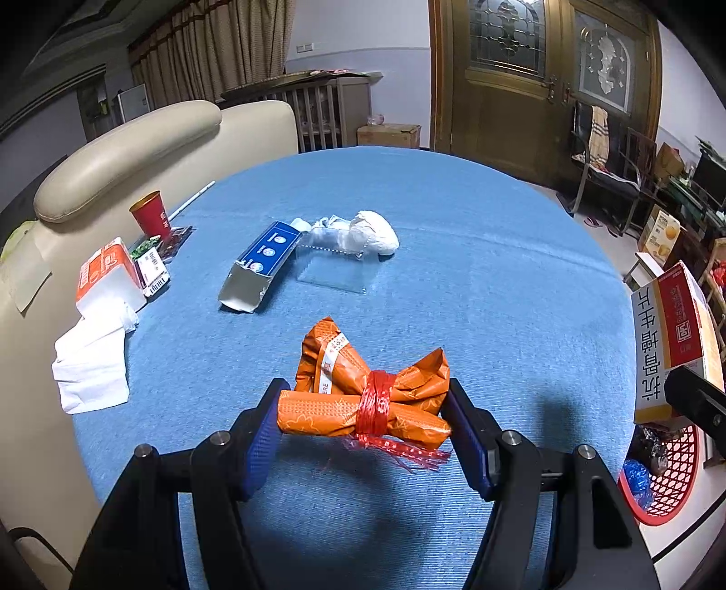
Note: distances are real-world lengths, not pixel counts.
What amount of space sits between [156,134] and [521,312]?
68.9cm

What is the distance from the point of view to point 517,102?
5.124 ft

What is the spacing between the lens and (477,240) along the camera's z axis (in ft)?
1.045

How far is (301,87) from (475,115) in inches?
56.73

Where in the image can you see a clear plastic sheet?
[331, 272]

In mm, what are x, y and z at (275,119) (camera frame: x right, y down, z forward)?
(-277, -607, 704)

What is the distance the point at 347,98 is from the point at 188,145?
5.277 ft

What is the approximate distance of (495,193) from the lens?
42.2cm

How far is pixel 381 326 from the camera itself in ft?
0.774

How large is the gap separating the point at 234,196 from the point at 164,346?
0.361 metres

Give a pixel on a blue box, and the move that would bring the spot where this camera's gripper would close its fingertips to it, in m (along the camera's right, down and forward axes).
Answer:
[262,263], offset (-0.085, -0.076, 0.097)

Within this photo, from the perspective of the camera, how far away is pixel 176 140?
41.9cm

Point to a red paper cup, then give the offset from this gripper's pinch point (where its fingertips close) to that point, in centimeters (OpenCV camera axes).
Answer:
(151,215), offset (-35.9, -19.6, 22.4)

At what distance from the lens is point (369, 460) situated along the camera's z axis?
0.525 feet

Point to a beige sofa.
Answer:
(114, 150)

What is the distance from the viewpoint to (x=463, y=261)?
0.952 feet

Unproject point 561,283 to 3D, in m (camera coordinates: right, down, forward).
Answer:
(0.230, -0.031, 0.259)

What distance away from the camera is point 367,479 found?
0.497 ft

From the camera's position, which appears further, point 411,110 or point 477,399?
point 411,110

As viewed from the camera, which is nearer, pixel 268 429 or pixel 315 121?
pixel 268 429

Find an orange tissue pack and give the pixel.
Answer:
(107, 276)

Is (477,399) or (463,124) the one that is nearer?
(477,399)

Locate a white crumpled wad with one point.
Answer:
[374, 231]
